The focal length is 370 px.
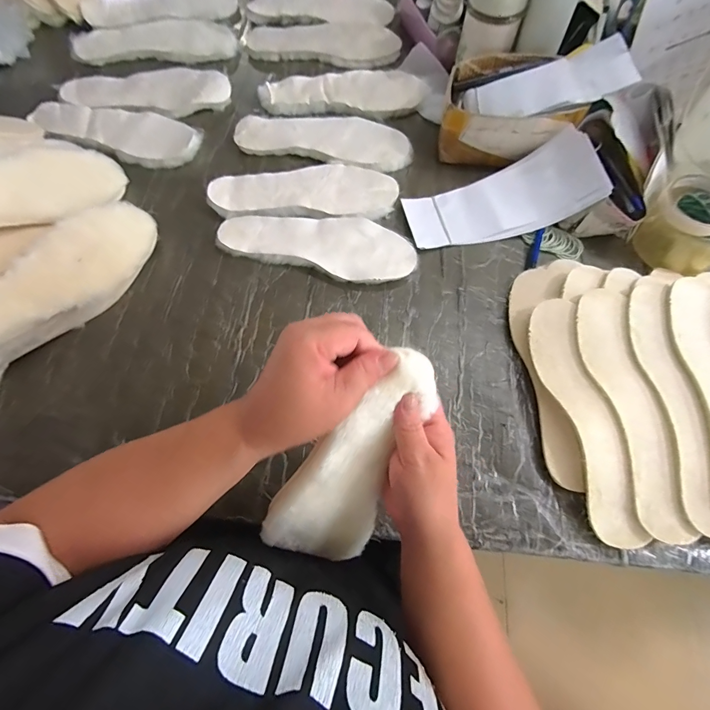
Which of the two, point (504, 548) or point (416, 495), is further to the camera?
point (504, 548)

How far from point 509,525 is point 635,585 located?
1.486 meters

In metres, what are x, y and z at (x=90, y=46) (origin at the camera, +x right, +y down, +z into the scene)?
(-0.467, -0.544, 0.656)

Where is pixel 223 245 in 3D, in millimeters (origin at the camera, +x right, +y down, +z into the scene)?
(-184, -153, 519)

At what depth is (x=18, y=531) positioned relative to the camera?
24.9 centimetres

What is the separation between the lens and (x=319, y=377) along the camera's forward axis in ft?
0.809

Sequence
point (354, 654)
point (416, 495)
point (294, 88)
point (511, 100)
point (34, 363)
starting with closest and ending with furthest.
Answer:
point (354, 654), point (416, 495), point (34, 363), point (511, 100), point (294, 88)

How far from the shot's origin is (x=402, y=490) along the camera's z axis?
0.948 feet

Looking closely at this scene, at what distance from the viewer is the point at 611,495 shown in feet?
1.225

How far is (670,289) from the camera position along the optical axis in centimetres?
43.3

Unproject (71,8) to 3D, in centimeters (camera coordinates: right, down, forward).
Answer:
(-50.6, -61.8, 66.4)

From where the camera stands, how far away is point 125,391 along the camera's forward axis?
0.457 metres

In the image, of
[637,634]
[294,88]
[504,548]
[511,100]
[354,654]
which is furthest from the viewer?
[637,634]

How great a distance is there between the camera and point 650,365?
1.320 feet

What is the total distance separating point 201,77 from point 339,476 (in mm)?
713

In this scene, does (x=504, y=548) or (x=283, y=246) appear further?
(x=283, y=246)

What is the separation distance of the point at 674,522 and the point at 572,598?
158.8 centimetres

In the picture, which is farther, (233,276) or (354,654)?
(233,276)

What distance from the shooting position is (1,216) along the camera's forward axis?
432 mm

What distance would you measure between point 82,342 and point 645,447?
2.165 ft

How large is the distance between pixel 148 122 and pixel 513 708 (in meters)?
0.821

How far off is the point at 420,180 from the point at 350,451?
0.463 metres

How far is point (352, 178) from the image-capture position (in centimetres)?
55.6
